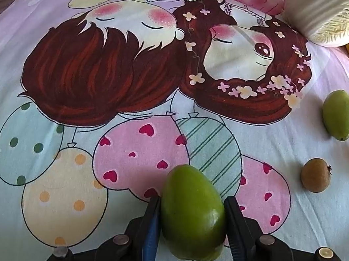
In the real world, how wide is the green mango at (192, 217) (mm)? Just the number.
Answer: 33
Give me the range from the camera to the green mango at (192, 217). (Unit: mm) Just the number.
Answer: 93
If you measured straight from the green mango at (192, 217) to the cartoon-print cloth at (60, 128) with a ruler, what would you get (mm)? Just the number.
Answer: 104
